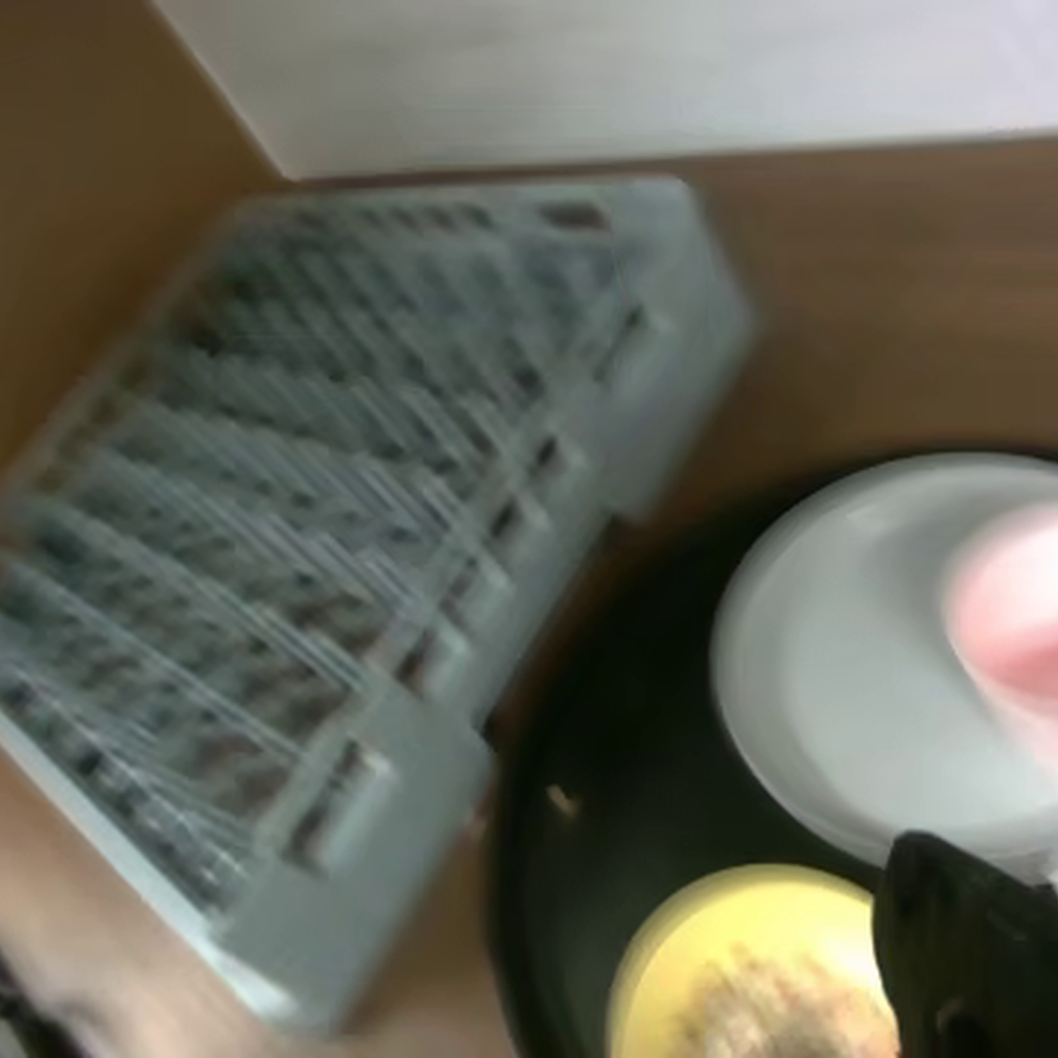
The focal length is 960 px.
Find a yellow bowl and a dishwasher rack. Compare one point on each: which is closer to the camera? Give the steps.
Yellow bowl: at (786, 912), depth ≈ 35.1 cm
Dishwasher rack: at (236, 603), depth ≈ 63.9 cm
Depths: 35.1 < 63.9
Answer: yellow bowl
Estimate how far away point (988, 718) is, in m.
0.384
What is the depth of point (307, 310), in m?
0.774
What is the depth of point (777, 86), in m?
0.625
